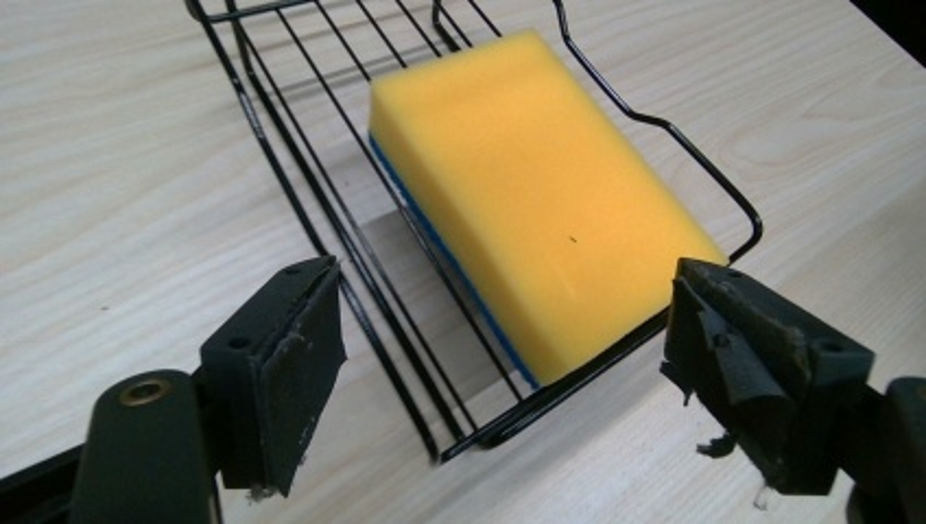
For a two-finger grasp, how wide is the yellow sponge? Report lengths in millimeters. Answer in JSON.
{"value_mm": 74}
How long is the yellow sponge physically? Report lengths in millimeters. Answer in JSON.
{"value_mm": 109}
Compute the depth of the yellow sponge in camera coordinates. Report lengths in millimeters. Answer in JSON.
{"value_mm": 147}
